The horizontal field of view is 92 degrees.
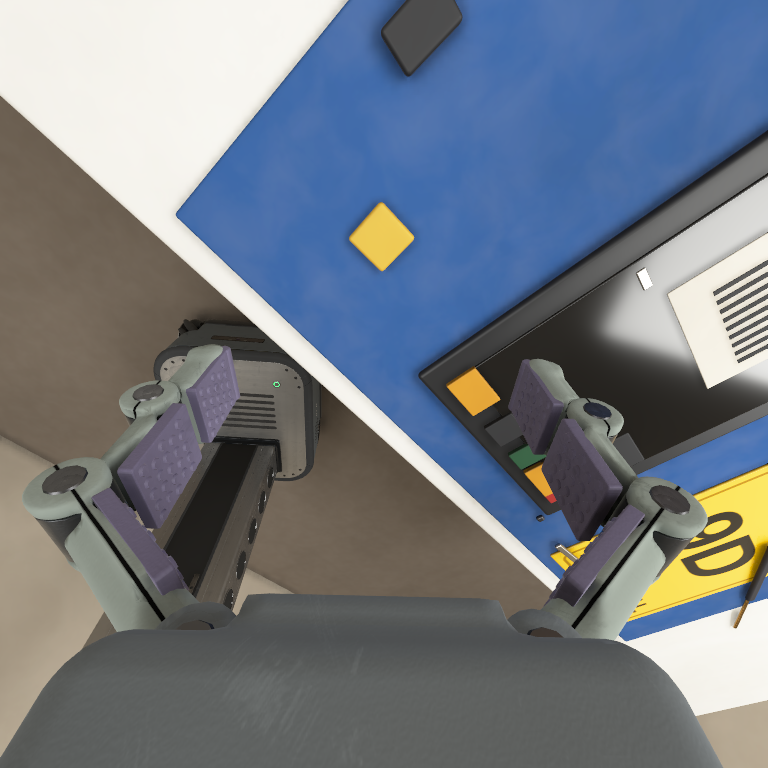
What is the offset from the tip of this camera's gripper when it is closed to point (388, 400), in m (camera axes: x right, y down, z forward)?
(0.008, 0.021, 0.256)

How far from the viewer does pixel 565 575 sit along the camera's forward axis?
0.070m

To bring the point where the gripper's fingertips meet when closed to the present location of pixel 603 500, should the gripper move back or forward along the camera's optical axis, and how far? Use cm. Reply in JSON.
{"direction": "back", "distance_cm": 5.2}

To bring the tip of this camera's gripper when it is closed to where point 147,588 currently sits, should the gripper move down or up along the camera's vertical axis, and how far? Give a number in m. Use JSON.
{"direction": "down", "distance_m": 0.039}

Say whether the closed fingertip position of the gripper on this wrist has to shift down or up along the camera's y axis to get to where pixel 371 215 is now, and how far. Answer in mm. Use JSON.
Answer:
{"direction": "up", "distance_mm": 131}

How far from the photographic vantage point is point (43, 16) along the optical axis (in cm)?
23.6

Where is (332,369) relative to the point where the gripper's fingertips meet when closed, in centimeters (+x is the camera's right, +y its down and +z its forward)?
(-5.1, -1.2, 24.1)

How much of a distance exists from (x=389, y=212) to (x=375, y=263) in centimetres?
4.1

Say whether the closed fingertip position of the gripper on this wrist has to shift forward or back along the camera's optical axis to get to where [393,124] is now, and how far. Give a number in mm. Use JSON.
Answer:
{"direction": "forward", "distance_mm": 124}

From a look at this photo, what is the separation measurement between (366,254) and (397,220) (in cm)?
3.7

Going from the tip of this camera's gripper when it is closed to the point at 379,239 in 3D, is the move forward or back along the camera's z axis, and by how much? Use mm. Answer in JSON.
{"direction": "forward", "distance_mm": 161}

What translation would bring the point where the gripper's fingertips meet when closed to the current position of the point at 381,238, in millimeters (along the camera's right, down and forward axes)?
(1, -117, 160)

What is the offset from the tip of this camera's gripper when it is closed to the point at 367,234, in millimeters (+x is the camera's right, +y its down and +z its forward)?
(-11, -119, 159)

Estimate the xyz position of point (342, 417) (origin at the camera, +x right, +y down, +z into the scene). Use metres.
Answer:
(-0.153, 0.124, 1.349)

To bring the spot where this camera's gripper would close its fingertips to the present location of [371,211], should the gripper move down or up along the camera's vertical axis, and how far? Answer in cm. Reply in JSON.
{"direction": "up", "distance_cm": 13.5}

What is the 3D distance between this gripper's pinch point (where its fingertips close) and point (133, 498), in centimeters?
8.3

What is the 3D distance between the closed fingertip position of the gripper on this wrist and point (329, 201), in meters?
0.211

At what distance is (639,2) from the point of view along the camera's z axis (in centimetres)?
23.1

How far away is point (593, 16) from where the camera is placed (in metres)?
0.234

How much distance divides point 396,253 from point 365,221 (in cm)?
3.6
